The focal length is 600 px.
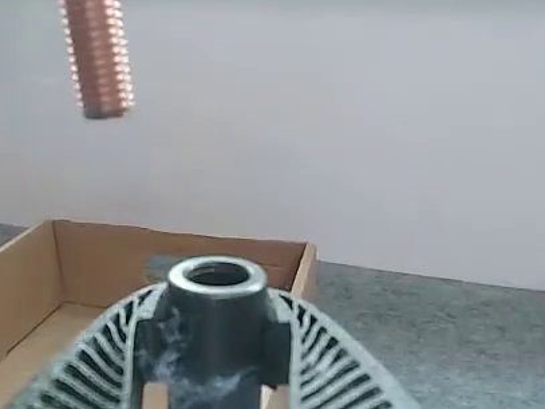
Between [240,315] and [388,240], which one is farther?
[388,240]

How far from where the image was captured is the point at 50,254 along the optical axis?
1.307ft

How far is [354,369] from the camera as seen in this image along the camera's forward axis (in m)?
0.10

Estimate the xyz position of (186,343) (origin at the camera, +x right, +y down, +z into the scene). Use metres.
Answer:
(-0.015, 0.025, 0.110)

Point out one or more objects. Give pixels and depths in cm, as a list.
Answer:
- sleeve (213, 333): 10.8 cm
- white wall (453, 109): 42.2 cm

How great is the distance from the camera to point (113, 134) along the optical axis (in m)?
0.52

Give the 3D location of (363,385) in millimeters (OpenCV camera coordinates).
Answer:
(15, 29, 97)

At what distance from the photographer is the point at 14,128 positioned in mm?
545

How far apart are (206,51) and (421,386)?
0.929 feet

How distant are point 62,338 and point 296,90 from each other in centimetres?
23.7

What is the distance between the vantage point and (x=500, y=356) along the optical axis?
37.1 centimetres

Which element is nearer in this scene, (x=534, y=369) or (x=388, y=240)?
(x=534, y=369)

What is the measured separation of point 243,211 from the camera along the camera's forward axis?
507 mm

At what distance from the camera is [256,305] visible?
0.363 feet

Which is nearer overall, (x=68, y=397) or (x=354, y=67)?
(x=68, y=397)

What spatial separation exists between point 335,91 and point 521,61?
0.13m

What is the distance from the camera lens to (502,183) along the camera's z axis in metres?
0.43

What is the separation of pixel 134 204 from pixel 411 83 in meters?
0.26
